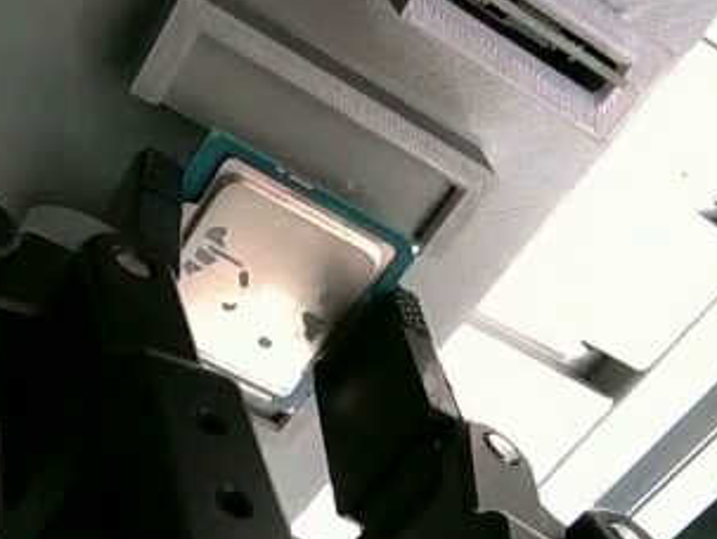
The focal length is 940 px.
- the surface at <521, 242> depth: 17.5 cm
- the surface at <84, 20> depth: 14.7 cm
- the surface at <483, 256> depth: 17.4 cm
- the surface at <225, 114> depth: 14.7 cm
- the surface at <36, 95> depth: 15.1 cm
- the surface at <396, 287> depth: 15.3 cm
